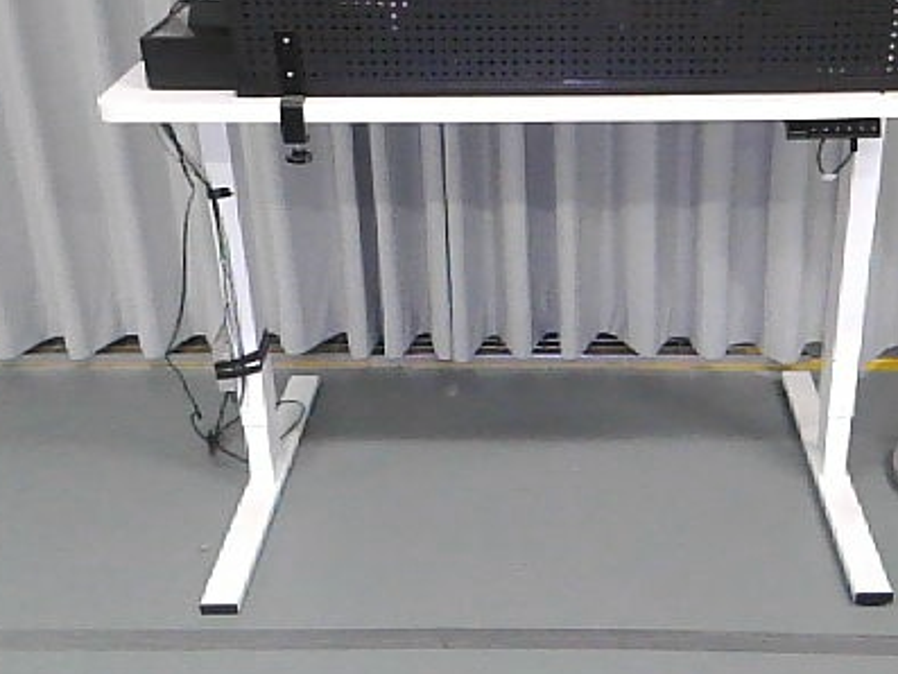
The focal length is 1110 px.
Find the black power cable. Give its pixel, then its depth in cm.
(247, 353), 195.4 cm
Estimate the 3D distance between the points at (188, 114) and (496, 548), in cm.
91.9
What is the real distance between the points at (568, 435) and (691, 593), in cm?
47.4
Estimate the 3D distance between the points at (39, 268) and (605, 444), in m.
1.321
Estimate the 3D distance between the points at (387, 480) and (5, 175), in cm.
105.7
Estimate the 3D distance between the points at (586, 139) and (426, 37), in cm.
86.9
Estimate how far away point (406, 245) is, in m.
2.347
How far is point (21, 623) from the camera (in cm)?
177.6
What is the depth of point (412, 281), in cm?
240.6
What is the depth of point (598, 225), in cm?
238.1
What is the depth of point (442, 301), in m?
2.410
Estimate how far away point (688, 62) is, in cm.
150.3
